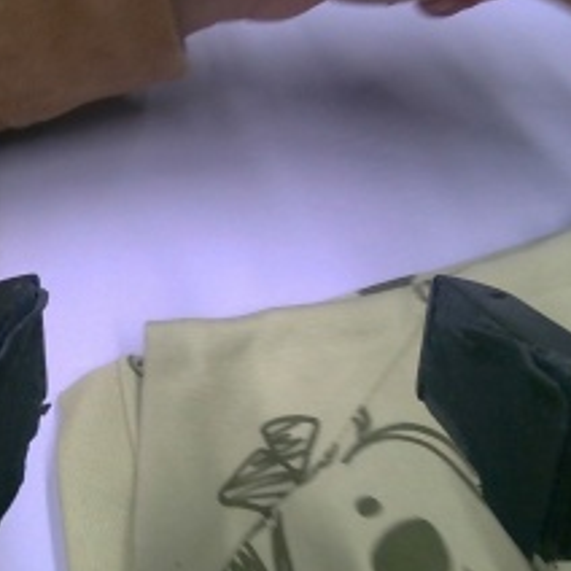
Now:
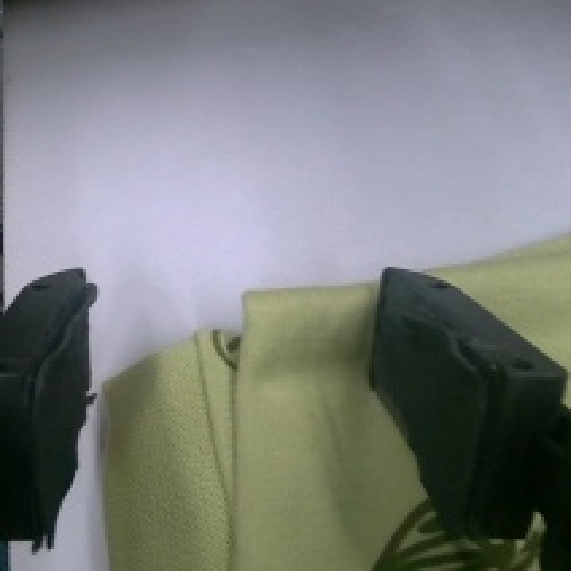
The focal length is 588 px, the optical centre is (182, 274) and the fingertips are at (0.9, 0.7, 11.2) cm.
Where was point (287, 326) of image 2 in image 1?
[179, 347]
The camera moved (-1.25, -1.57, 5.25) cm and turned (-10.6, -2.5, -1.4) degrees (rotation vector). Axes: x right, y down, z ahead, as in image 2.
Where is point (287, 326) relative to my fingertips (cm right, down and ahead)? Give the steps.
Same point in image 1: (179, 347)
Lens distortion: small
With the camera's turn undone = (179, 347) rotated by (10.6, 2.5, 1.4) degrees = (204, 238)
Parallax in y = 238 − 326 = -88 px
Pixels from centre = 238 − 274 = -36 px
Depth = (focal length × move down − pixels from centre × move ahead) ÷ parallax = (588 × (-1.57) − (-36) × 5.25) ÷ (-88) = (-923.16 − (-189)) ÷ (-88) = -734.16 ÷ (-88) = 8.3 cm
Right of the camera = (x − centre x) × depth ÷ focal length = (287 − 182) × 8.3 ÷ 588 = 1.5 cm
Down from the camera = (y − centre y) × depth ÷ focal length = (326 − 274) × 8.3 ÷ 588 = 0.7 cm
Offset = (right, down, depth) − fingertips = (1.5, 0.7, 8.3) − (0.9, 0.7, 11.2) = (0.6, 0.0, -2.9) cm
Between the fingers? maybe
